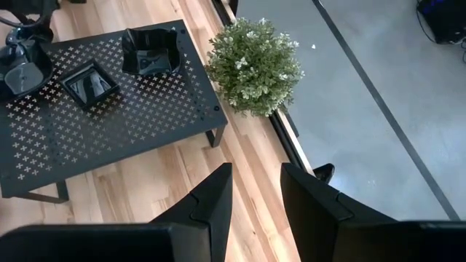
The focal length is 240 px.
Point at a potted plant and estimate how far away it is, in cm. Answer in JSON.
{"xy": [253, 68], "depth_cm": 40.7}
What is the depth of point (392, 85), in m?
1.876
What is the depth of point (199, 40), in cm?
63.6
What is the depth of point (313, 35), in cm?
193.3
